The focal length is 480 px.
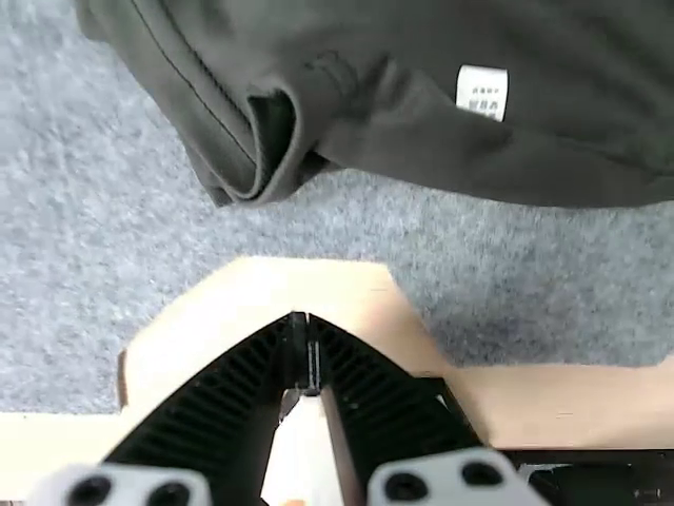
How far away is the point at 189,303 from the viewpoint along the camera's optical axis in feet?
0.648

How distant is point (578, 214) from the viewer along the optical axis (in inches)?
7.17

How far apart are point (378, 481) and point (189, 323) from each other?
145 millimetres

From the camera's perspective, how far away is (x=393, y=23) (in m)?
0.152

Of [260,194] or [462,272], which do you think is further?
[462,272]

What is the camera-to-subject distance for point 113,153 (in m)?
0.169

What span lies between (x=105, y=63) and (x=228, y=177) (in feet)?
0.171

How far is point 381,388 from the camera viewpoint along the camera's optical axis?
3.90 inches

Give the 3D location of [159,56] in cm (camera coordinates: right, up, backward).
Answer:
(-5.2, 6.0, -15.2)

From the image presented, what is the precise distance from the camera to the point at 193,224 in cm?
18.1

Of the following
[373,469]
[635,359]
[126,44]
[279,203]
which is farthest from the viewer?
[635,359]

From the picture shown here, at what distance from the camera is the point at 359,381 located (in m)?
0.102

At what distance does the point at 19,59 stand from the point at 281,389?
134 mm

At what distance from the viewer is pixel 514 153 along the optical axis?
0.163 m

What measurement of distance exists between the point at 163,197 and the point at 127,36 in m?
0.054

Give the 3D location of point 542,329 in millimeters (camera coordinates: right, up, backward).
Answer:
(94, -35, -207)

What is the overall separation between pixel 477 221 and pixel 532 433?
12.0 cm

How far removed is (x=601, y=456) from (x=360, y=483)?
21.8cm

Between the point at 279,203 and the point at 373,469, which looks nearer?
the point at 373,469

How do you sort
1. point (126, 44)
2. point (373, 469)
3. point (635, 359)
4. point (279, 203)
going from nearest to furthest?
point (373, 469) < point (126, 44) < point (279, 203) < point (635, 359)

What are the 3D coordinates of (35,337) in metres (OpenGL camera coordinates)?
(-0.122, -0.038, -0.203)

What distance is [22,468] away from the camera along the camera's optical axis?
0.241 meters
